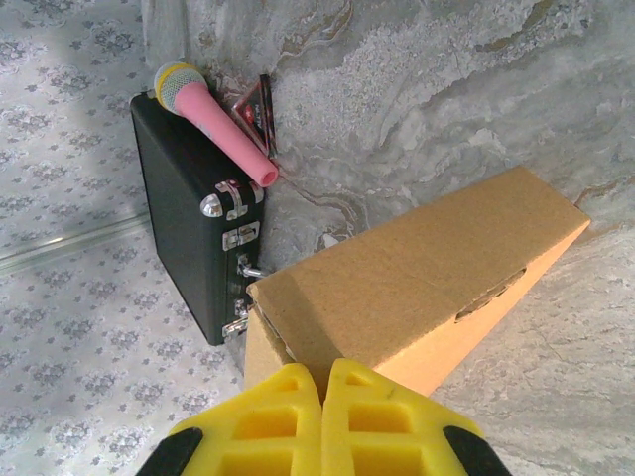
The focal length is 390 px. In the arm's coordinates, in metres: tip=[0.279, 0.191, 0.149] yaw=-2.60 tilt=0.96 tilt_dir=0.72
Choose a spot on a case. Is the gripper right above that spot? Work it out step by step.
Case: pixel (190, 219)
Going straight down, the gripper lands at: (411, 329)
Error right in the picture: about -0.309 m
Error up in the picture: about -0.121 m (as if seen from straight overhead; perspective puts the point's pixel above the landing spot)
Picture right, in the arm's axes = (cos(yaw), sin(yaw)) = (cos(-2.60), sin(-2.60)) = (-0.857, -0.516)
Picture up, in the arm's axes = (-sin(yaw), cos(yaw)) = (0.516, -0.857)
Move = error right * picture right + error up * picture up = -0.309 * (-0.857, -0.516) + (-0.121) * (0.516, -0.857) = (0.202, 0.263) m
Goal = tip + move = (0.279, 0.191) + (0.202, 0.263) = (0.481, 0.454) m
Length of the move = sqrt(0.202^2 + 0.263^2) = 0.332 m
Lined up (within 0.02 m)? 0.332 >= 0.02, so no
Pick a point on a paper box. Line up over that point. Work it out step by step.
Paper box: pixel (417, 268)
Going straight down, the gripper lands at: (411, 329)
Error right in the picture: about -0.014 m
Error up in the picture: about 0.004 m
Picture right, in the arm's axes = (cos(yaw), sin(yaw)) = (cos(-2.60), sin(-2.60)) = (-0.857, -0.516)
Picture up, in the arm's axes = (-sin(yaw), cos(yaw)) = (0.516, -0.857)
Move = error right * picture right + error up * picture up = -0.014 * (-0.857, -0.516) + 0.004 * (0.516, -0.857) = (0.014, 0.004) m
Goal = tip + move = (0.279, 0.191) + (0.014, 0.004) = (0.293, 0.195) m
Length of the move = sqrt(0.014^2 + 0.004^2) = 0.015 m
Already lined up (within 0.02 m)? 0.015 < 0.02, so yes
